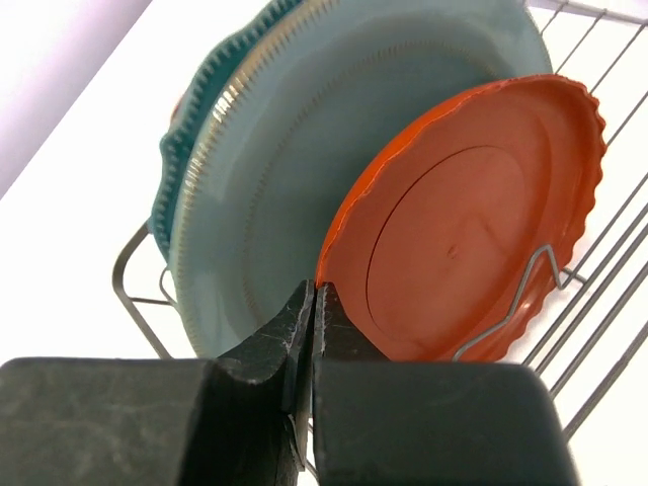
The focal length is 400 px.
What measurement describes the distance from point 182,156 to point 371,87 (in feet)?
0.27

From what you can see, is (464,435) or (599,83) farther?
(599,83)

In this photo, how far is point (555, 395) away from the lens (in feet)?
0.80

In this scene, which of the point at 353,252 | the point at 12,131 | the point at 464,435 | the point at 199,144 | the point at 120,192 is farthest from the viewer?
the point at 12,131

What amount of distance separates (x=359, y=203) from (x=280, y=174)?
1.25 inches

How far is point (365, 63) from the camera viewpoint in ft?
0.48

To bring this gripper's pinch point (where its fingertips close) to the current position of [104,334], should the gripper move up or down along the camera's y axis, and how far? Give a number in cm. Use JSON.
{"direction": "down", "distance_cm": 7.4}

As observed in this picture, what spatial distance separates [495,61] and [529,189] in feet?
0.20

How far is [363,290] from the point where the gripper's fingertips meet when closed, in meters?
0.02

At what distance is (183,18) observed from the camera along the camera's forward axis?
1.722ft

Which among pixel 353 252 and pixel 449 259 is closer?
pixel 353 252

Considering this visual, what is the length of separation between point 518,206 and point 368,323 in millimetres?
95

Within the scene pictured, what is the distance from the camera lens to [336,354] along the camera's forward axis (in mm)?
80

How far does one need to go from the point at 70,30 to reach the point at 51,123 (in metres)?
0.13

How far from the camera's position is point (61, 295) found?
425mm

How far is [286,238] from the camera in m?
0.16

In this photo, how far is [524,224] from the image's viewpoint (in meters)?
0.20

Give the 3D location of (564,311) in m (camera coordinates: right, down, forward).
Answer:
(0.152, 0.047, 0.259)

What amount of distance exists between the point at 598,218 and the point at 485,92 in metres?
0.19

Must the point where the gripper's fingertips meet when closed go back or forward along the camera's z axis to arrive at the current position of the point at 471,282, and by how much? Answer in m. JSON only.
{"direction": "forward", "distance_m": 0.053}

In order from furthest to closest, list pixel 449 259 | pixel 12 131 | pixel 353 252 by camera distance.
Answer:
pixel 12 131 → pixel 449 259 → pixel 353 252

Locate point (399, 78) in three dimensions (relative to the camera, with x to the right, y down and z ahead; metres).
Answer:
(0.026, -0.064, 0.158)

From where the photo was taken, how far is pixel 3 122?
534mm

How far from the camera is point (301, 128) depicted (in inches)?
5.62

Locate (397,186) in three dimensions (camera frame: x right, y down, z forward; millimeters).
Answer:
(24, -20, 148)

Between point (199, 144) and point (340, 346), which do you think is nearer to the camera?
point (340, 346)

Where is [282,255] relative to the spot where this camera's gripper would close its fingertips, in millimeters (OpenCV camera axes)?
(-15, -13, 14)
